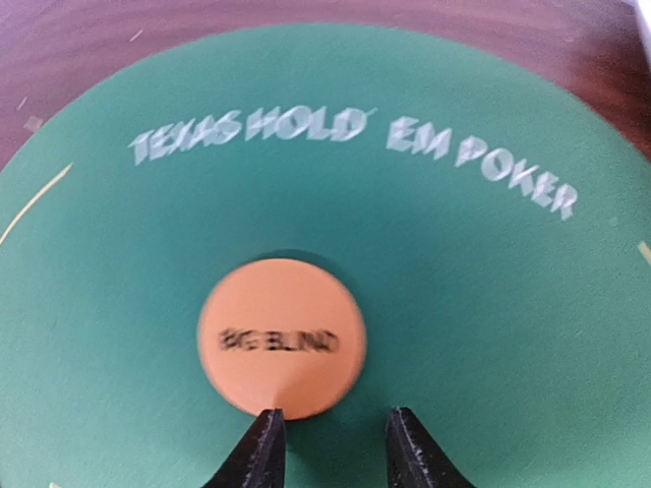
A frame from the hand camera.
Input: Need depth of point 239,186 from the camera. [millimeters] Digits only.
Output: 109
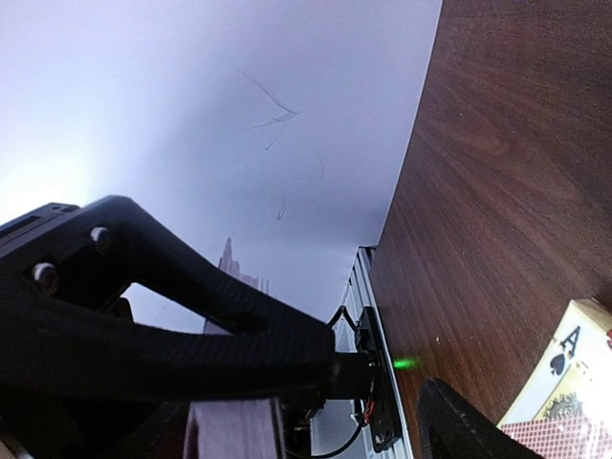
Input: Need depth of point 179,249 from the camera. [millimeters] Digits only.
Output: 81
